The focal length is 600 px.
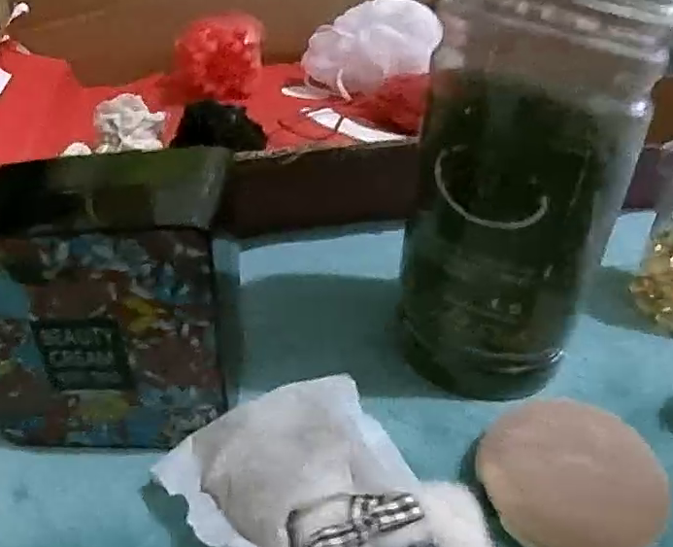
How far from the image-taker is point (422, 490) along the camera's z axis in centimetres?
12.2

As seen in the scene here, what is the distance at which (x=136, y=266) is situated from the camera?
4.51 inches

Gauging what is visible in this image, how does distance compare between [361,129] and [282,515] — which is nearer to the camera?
[282,515]

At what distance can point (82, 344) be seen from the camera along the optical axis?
125 mm

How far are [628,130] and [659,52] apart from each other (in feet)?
0.068

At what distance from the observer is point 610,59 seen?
0.112 metres

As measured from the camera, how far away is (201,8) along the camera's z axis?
15.65 inches

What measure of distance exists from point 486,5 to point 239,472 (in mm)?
114

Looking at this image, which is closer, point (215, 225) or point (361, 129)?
point (215, 225)

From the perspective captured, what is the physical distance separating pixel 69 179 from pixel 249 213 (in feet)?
0.311

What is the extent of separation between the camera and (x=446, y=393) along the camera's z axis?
0.167 metres

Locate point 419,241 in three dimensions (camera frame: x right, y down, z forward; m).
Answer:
(0.022, -0.009, 0.158)

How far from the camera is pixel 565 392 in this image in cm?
17.0

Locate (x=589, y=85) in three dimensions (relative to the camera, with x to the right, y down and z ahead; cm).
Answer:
(5.2, -4.3, 11.5)

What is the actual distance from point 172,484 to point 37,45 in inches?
14.50

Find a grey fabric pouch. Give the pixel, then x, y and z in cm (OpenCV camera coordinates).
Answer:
(284, 454), at (-1.2, 3.9, 12.6)

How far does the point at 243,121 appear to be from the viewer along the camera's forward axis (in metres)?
0.257

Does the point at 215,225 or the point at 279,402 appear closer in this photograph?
the point at 215,225
